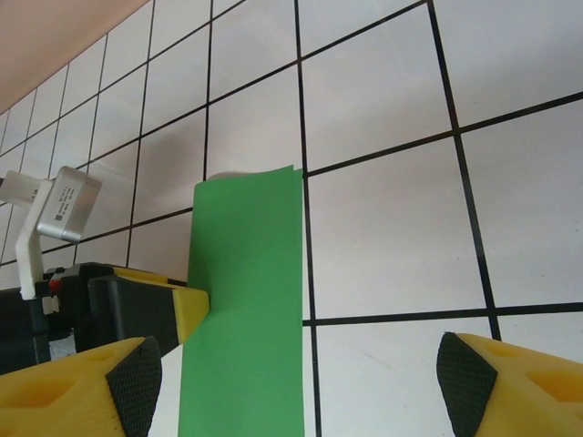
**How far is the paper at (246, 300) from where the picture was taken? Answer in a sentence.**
It's 256 millimeters away.

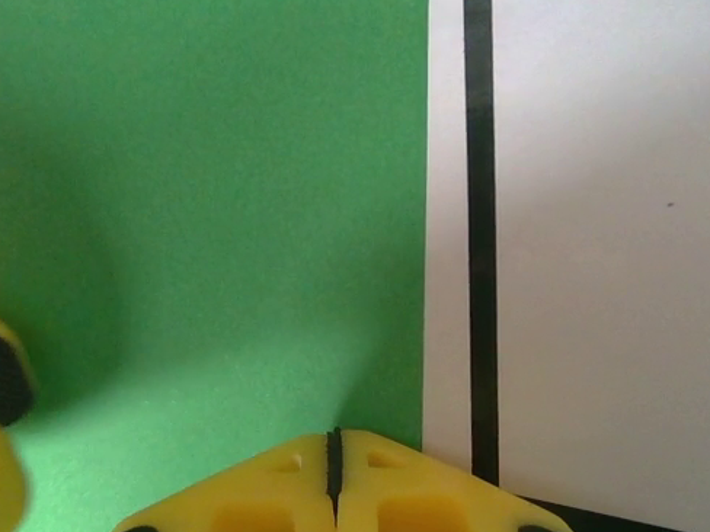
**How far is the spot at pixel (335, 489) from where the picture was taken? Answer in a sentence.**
It's 72 millimeters away.

